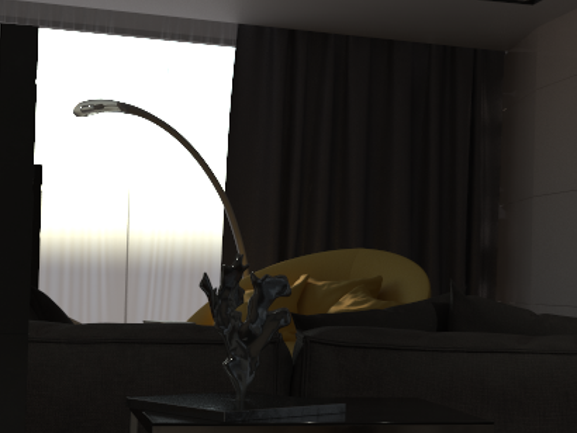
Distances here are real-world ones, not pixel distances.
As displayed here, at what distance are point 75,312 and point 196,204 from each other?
3.65 feet

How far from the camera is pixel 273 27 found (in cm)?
850

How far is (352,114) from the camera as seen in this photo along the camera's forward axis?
8.62 metres

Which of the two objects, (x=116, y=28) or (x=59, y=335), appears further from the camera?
(x=116, y=28)

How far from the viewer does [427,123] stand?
8.86m

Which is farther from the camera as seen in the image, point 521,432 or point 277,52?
point 277,52

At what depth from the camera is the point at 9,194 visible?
7.75 feet

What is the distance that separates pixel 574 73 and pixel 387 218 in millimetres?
1910

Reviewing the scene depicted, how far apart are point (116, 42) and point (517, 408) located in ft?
20.7

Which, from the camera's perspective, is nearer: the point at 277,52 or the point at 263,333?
the point at 263,333

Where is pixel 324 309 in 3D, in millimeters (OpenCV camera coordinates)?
(199, 514, 6783)

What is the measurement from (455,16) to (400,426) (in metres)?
5.94

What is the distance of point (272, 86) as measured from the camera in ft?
27.8

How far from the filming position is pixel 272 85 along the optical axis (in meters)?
8.48

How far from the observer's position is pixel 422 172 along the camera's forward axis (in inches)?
350

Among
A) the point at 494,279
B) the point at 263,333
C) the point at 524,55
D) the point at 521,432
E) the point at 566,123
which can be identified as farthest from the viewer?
the point at 494,279

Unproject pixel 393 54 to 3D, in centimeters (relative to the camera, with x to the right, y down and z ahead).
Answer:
(74, -115, 875)

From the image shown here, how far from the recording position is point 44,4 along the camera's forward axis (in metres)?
8.46

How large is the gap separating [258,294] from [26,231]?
1.49 feet

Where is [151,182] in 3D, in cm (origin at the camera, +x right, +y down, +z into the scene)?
(-93, -23, 858)

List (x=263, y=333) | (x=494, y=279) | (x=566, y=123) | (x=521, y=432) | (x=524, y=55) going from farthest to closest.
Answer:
(x=494, y=279) → (x=524, y=55) → (x=566, y=123) → (x=521, y=432) → (x=263, y=333)

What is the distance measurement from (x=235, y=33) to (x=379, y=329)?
623 centimetres

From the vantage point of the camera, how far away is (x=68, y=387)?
2.69 m
